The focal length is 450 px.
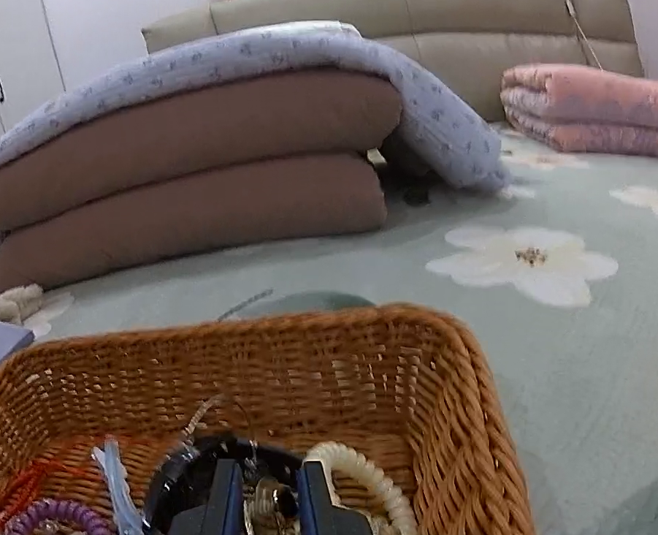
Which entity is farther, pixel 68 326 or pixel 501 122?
pixel 501 122

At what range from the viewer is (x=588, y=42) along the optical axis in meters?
1.332

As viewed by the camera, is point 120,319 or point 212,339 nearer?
point 212,339

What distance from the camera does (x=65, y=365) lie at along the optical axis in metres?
0.245

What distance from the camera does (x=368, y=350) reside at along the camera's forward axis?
220 mm

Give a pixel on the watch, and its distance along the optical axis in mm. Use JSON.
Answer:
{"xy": [192, 465], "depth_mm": 144}

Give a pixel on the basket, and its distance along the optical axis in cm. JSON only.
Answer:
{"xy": [491, 427], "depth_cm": 14.0}

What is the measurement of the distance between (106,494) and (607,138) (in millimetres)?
1203

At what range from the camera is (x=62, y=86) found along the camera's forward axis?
1.684m

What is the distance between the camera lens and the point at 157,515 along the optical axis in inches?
5.07

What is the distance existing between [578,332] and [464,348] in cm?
16.3

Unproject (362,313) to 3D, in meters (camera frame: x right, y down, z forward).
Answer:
(0.017, 0.023, 0.223)

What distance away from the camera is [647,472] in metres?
0.166

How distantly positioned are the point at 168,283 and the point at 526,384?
0.399 m

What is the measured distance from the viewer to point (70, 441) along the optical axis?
0.768 ft

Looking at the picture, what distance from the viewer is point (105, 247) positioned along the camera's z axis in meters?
0.553

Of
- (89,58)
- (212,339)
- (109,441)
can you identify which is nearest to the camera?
(109,441)

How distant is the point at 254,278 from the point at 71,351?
24.3cm

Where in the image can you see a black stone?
[286, 501]

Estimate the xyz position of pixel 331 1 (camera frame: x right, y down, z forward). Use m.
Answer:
(0.039, -0.944, 1.384)
